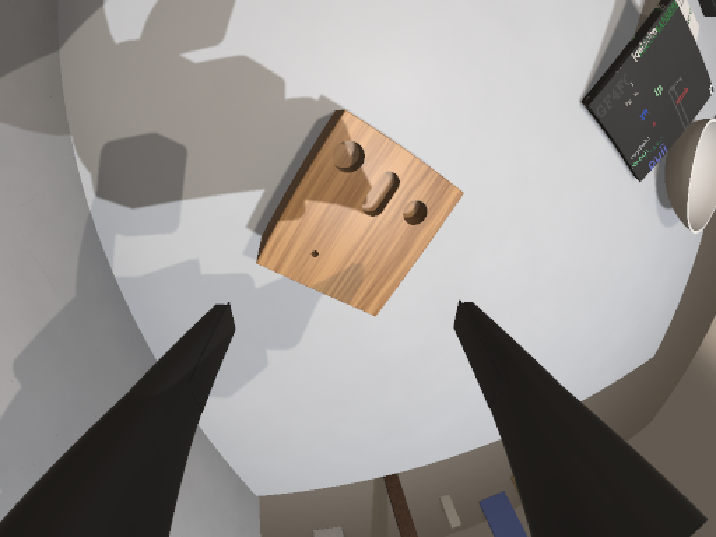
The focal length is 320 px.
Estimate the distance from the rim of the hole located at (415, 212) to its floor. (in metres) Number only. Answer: 0.013
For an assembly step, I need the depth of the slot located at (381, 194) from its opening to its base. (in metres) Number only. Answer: 0.010
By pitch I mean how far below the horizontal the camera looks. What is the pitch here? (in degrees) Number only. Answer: 61
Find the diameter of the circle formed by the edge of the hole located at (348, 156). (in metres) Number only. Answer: 0.017
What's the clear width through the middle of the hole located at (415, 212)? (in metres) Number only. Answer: 0.015
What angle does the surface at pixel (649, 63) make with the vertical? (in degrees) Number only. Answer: 70
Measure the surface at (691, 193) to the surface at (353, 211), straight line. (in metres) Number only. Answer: 0.463
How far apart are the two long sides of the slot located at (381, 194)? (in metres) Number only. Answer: 0.013
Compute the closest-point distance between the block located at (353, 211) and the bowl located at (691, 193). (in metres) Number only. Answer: 0.285
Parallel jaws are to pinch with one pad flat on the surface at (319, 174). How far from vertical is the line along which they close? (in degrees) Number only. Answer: 0
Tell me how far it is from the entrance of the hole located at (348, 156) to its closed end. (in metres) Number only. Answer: 0.015
